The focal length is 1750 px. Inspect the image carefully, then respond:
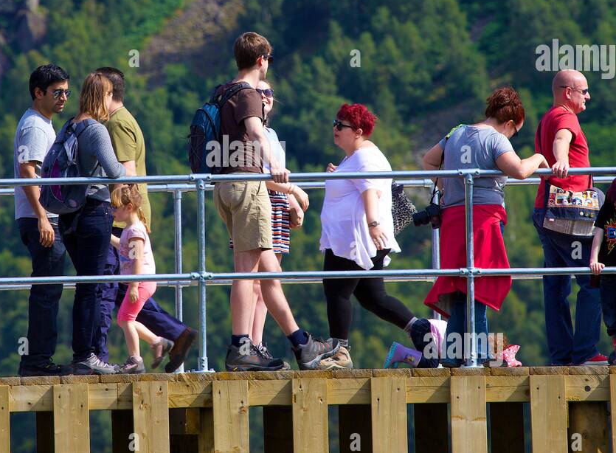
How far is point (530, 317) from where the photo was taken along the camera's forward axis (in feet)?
226

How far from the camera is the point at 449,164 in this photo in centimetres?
1047

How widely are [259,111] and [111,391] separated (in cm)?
182

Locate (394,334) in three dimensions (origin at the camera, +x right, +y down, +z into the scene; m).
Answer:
(3.34, 4.18, 68.14)

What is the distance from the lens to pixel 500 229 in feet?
34.8

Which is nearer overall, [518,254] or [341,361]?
[341,361]

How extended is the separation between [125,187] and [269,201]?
99 centimetres

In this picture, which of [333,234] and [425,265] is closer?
[333,234]

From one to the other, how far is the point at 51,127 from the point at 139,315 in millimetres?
1356

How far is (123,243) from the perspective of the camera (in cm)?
1120

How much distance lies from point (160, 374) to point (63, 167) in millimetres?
1343

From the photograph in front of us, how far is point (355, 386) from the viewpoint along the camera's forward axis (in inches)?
395

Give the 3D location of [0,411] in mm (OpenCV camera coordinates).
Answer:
(-1726, 1038, 9813)

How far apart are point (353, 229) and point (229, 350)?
110 centimetres

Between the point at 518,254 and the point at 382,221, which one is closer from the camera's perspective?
the point at 382,221

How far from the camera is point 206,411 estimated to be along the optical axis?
10292 mm

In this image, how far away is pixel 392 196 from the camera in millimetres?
11494

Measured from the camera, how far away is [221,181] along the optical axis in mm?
10126

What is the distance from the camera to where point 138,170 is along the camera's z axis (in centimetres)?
1106

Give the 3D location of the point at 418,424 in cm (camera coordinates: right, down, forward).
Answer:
(68, 123, 1093)

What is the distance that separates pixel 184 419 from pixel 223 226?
63.7 m
